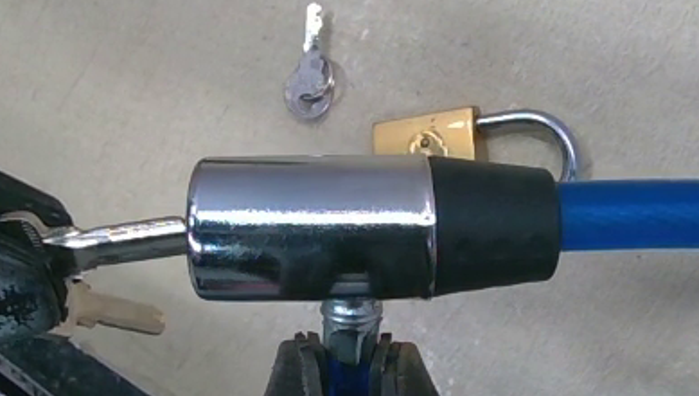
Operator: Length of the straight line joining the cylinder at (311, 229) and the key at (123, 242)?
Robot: Roughly 1.3 inches
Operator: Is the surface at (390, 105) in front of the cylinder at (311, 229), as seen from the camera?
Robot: No
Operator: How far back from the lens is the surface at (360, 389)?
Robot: Roughly 4.3 inches
